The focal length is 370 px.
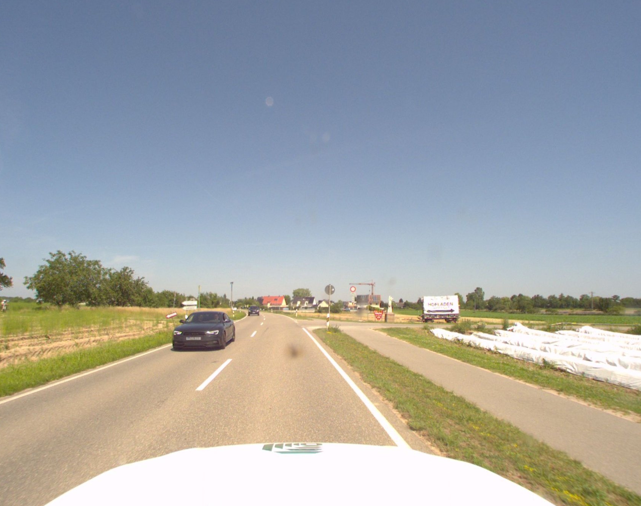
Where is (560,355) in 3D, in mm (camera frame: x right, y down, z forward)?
(8301, 3578, 13304)

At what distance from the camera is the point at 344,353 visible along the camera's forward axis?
36.2 feet

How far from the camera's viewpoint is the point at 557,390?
8125 millimetres

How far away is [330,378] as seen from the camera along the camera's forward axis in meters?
7.38

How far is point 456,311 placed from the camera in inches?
1553

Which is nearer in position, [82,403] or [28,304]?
[82,403]

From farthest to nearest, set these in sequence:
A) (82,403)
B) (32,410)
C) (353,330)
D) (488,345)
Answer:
(353,330)
(488,345)
(82,403)
(32,410)

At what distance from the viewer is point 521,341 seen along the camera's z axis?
18615 mm

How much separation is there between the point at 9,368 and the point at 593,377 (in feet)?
54.8

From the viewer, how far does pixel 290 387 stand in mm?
6570

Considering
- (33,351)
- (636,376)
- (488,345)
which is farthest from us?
(488,345)

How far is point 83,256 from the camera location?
1898 inches

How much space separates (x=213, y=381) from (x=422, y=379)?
177 inches

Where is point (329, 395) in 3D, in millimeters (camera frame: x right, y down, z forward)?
(142, 2363, 5934)

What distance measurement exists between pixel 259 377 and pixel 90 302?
170ft

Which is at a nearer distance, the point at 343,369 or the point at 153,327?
the point at 343,369

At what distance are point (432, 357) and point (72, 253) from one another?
52038 mm

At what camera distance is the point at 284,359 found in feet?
33.0

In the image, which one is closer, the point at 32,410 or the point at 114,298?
the point at 32,410

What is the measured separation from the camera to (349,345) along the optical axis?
14.1m

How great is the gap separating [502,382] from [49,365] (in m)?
11.3

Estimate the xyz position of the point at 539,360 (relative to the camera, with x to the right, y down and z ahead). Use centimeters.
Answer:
(755, 373, 1314)

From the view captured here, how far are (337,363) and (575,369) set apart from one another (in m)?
8.13
